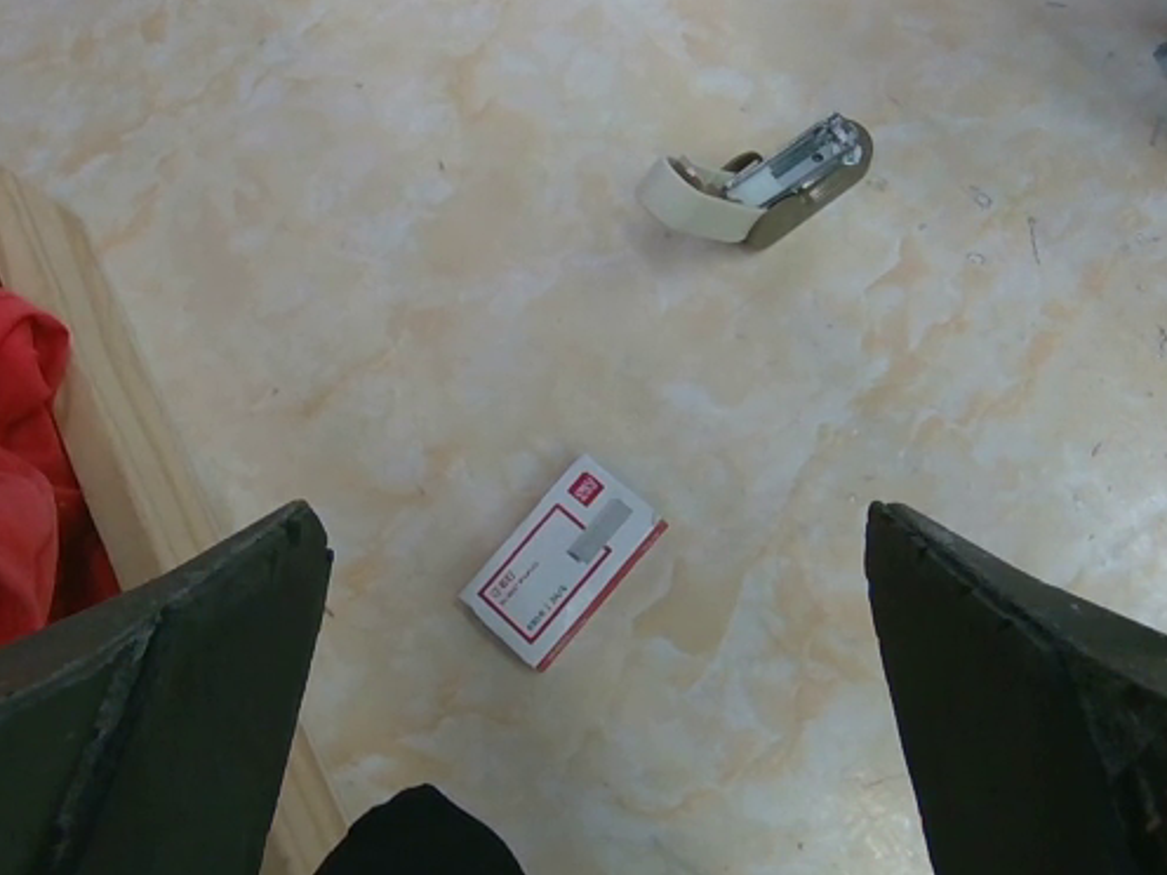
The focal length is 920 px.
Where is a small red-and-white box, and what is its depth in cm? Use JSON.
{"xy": [591, 528], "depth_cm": 32.2}
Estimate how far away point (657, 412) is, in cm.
34.2
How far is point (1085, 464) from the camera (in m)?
0.311
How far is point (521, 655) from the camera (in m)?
0.314
